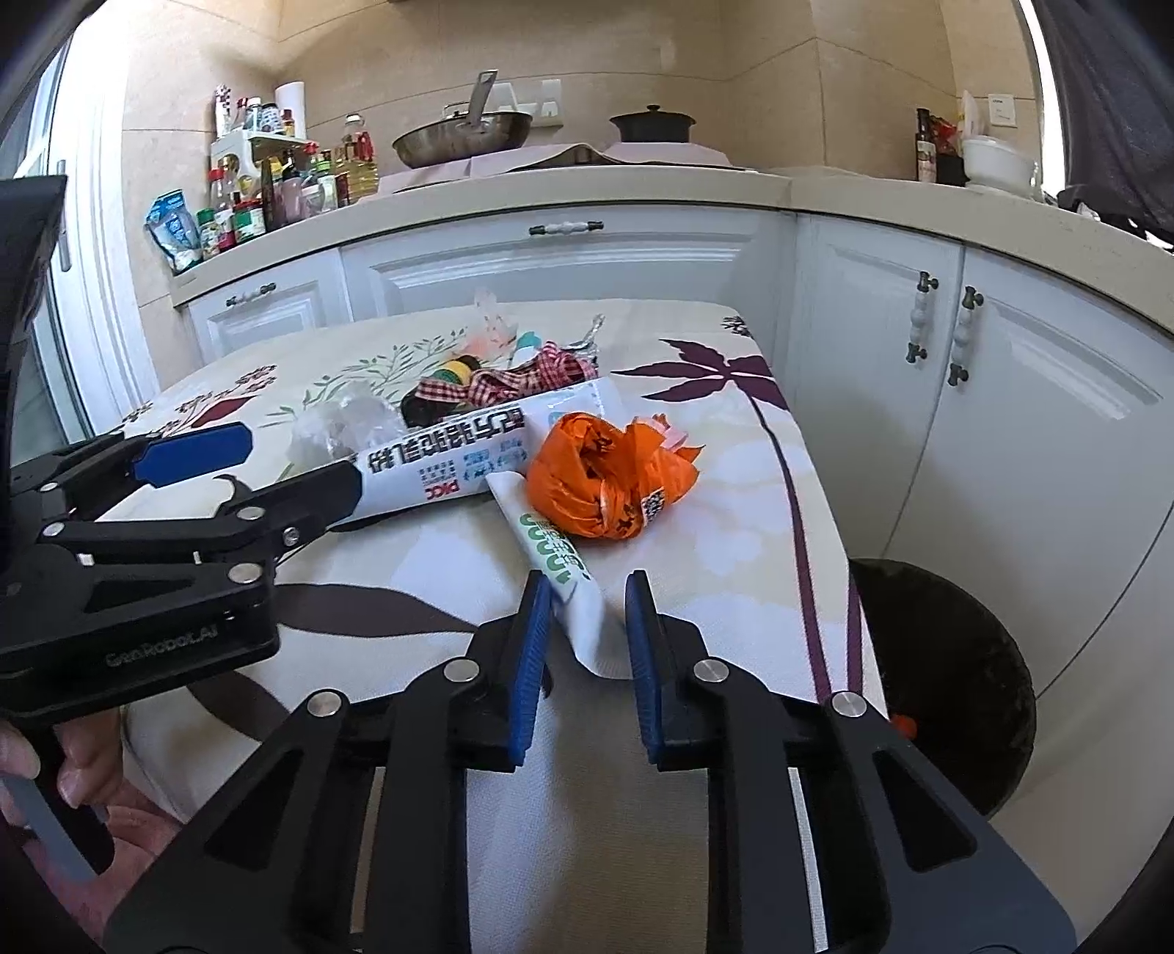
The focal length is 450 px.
estimated 3D distance, the white tube at (x=596, y=637) to the orange wrapper at (x=596, y=478): 1.9 inches
the orange wrapper at (x=596, y=478) physical width: 1.4 inches
the orange wrapper at (x=596, y=478) overall length: 2.2 inches
deeper of the orange wrapper at (x=596, y=478) and the white tube at (x=596, y=637): The orange wrapper
